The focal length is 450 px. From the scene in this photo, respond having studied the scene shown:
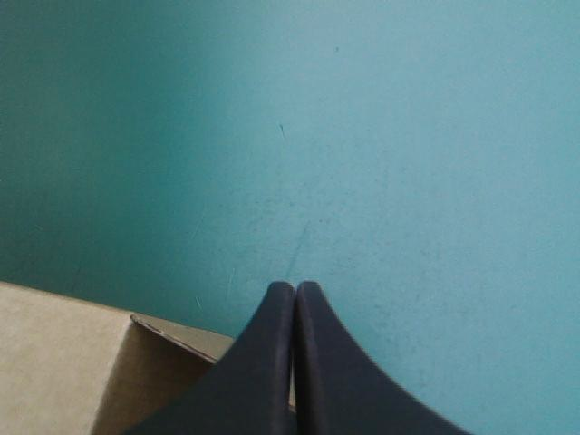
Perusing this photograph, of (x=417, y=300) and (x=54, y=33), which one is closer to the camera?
(x=417, y=300)

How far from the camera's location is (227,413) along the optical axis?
63 millimetres

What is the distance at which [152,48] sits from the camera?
413 millimetres

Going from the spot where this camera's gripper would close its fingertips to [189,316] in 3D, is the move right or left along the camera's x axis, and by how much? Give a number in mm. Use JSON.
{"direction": "left", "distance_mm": 77}

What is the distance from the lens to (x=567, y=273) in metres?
0.325

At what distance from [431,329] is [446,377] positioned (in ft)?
0.106

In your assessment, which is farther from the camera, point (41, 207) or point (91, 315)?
point (41, 207)

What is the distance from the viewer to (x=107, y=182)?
0.380 metres

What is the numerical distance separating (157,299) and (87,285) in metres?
0.058

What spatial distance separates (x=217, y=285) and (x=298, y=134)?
14.0cm

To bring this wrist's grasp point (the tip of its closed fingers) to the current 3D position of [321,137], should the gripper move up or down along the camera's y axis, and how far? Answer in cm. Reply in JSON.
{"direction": "up", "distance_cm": 8.2}

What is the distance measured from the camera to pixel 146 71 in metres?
0.407

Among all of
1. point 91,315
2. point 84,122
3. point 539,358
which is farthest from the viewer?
point 84,122

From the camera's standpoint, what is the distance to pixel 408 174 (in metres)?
0.359

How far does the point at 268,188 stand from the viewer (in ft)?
1.199

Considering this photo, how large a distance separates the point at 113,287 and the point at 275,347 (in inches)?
11.94

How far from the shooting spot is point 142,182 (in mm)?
377

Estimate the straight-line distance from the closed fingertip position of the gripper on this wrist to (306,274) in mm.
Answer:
222

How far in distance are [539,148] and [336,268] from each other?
18.6 centimetres

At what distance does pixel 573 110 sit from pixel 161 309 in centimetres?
36.0

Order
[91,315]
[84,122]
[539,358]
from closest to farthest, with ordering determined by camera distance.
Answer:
[91,315] → [539,358] → [84,122]

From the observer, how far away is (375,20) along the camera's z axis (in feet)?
1.316

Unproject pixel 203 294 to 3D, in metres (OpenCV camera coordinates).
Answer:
(-0.066, 0.075, 0.346)

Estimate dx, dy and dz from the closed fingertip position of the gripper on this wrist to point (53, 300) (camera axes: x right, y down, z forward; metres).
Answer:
(-0.093, 0.009, 0.055)

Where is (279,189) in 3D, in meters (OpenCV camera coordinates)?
(-0.008, -0.005, 0.364)

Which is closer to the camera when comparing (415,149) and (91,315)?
(91,315)

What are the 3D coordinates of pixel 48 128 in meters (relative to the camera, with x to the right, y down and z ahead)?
(-0.213, -0.060, 0.399)
